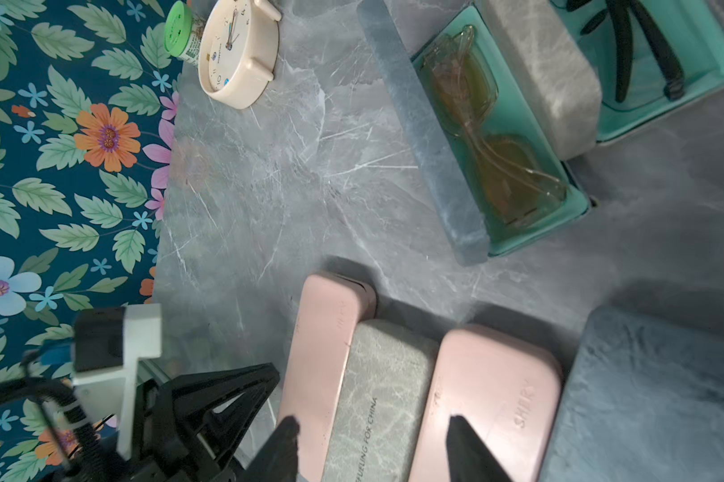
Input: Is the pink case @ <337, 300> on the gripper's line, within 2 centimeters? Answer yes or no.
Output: no
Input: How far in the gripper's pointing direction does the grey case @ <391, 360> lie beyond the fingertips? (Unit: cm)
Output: 9.8
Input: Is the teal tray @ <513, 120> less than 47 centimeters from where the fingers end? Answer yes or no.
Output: yes
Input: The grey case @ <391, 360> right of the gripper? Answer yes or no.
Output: yes
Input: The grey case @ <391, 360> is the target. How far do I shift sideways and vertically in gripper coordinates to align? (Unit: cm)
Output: 2.1 right and 6.4 down
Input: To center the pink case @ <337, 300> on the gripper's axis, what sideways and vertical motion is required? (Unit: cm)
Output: 2.0 left and 4.8 down
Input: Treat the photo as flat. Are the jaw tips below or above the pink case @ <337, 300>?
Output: below
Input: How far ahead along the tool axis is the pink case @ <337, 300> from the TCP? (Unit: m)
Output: 0.145
